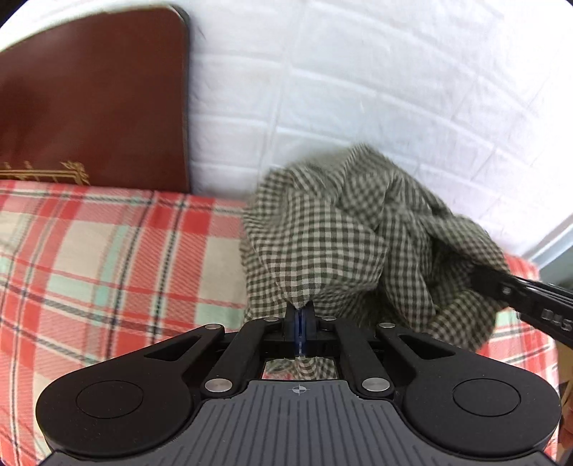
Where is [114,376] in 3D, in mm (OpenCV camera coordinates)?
(-49, 37, 54)

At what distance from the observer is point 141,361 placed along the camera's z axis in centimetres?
6.4

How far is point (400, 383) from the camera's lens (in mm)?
67

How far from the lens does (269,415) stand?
49 millimetres

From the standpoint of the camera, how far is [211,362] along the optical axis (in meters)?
0.08

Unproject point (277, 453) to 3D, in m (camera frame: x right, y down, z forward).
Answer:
(-0.003, 0.039, 0.038)

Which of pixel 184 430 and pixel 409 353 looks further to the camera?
pixel 409 353

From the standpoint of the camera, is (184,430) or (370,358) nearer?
(184,430)

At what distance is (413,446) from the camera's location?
0.119 ft

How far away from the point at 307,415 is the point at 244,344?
0.123 ft

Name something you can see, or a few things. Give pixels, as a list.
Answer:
- red plaid bed cover (107,258)
- white brick-pattern wall (394,90)
- crumpled green-and-cream checked garment (344,229)
- dark brown headboard (93,100)

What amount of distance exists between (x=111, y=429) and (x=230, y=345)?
0.05 meters

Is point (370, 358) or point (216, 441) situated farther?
point (370, 358)

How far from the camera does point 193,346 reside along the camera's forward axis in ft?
0.25

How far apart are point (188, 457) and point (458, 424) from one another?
55 millimetres

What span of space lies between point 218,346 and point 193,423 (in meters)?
0.04

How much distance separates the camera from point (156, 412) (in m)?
0.04

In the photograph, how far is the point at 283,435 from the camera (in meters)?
0.04
